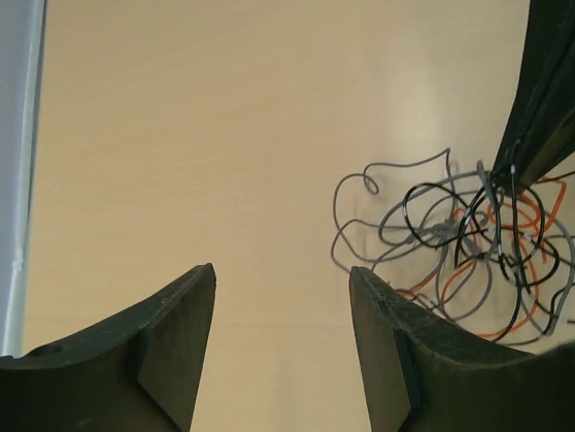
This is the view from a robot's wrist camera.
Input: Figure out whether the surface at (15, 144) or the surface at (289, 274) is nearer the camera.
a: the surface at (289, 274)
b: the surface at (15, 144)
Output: a
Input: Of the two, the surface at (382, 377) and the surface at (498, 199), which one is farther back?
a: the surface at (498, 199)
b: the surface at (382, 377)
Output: a
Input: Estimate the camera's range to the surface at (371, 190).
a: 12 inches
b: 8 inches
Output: a
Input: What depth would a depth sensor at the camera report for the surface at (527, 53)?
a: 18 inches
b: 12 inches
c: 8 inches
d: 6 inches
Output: d
